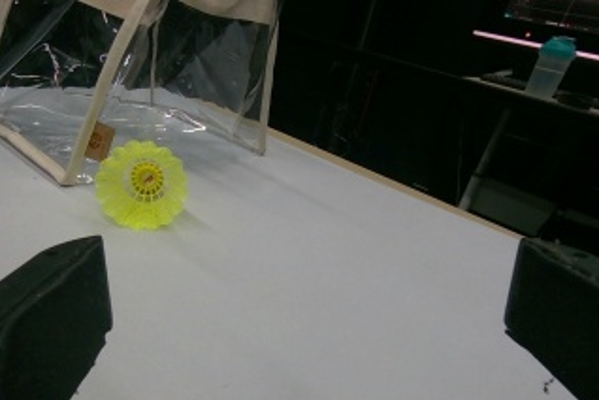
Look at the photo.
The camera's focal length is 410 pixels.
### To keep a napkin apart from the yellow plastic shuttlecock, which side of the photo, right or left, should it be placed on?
right

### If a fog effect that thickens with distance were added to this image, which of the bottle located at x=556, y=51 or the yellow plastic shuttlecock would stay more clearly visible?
the yellow plastic shuttlecock

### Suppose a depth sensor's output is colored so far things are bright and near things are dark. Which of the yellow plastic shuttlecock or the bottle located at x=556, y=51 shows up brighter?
the bottle

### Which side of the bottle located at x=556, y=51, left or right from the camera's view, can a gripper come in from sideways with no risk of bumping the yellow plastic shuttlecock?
right

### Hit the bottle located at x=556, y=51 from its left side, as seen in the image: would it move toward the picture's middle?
no

